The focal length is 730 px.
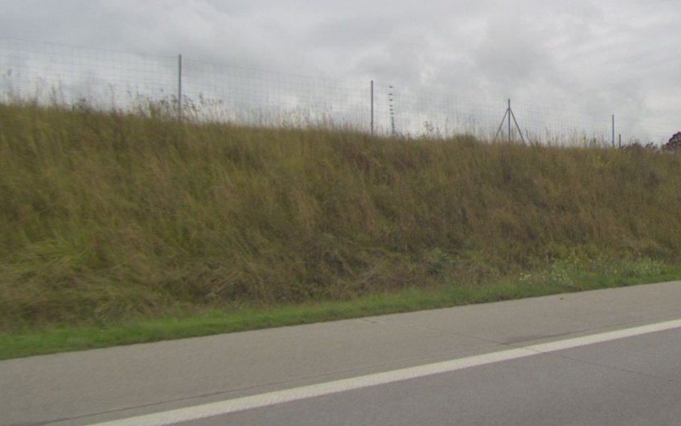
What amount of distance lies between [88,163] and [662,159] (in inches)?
766

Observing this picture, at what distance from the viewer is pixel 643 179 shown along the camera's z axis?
874 inches

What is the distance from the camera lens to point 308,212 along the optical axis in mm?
14682

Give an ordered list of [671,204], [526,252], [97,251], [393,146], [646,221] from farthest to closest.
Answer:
1. [671,204]
2. [646,221]
3. [393,146]
4. [526,252]
5. [97,251]

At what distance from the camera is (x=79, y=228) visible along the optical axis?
12561mm

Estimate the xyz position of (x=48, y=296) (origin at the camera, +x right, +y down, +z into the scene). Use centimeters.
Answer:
(-402, 111, 1113)

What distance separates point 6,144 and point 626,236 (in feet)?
47.5

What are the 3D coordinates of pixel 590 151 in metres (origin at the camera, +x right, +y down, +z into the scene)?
(8.14, -1.92, 22.83)

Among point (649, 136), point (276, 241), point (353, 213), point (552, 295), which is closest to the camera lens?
point (552, 295)

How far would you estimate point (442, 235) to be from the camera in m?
16.0

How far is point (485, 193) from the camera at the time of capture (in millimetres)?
18142

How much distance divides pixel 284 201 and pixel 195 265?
3049mm

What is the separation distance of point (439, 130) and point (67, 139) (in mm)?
9622

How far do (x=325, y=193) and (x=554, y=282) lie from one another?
565 centimetres

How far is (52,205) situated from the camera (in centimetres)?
1281

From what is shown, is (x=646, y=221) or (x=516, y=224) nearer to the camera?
(x=516, y=224)

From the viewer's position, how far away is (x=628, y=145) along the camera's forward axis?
24683 millimetres

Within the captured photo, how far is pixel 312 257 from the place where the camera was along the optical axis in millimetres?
13866

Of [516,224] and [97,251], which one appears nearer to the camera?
[97,251]

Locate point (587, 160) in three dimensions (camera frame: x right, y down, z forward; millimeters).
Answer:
(7598, -1553, 21565)

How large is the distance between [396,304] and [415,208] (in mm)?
6548

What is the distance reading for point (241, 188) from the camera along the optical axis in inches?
576

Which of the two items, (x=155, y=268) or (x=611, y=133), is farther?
(x=611, y=133)
